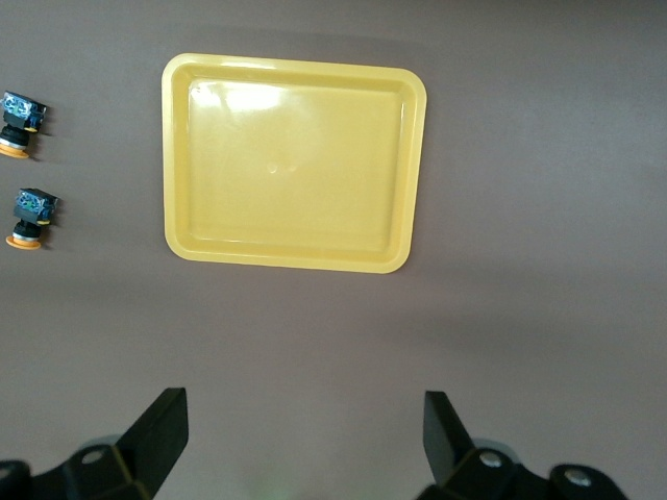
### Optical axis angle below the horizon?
~78 degrees

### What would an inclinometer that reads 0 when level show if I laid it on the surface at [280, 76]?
~67 degrees

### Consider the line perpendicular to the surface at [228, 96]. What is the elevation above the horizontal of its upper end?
~89 degrees

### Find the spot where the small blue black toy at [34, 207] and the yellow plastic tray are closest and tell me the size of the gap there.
~6.3 inches

